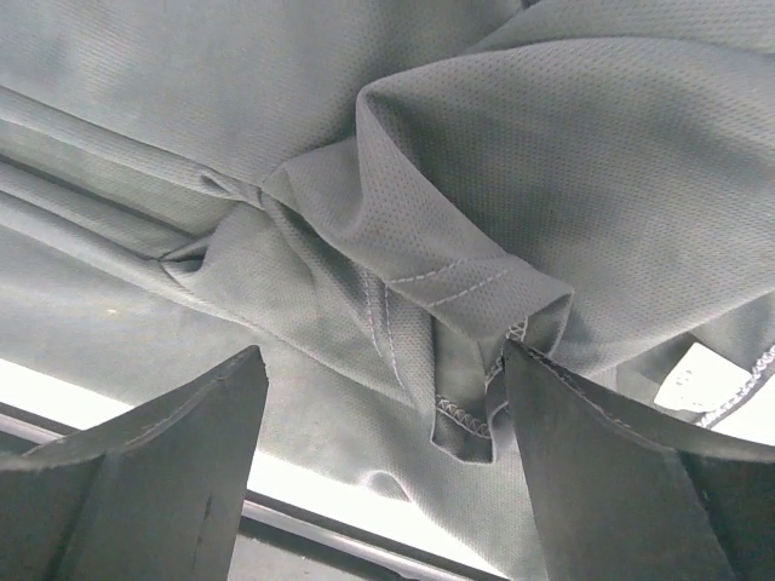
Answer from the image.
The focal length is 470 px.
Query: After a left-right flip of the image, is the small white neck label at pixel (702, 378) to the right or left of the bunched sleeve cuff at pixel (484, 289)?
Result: Left
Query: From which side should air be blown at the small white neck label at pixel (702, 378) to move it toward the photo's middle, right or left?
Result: Right
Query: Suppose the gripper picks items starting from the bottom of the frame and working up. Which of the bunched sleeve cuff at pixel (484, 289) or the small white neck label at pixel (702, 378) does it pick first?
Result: The small white neck label
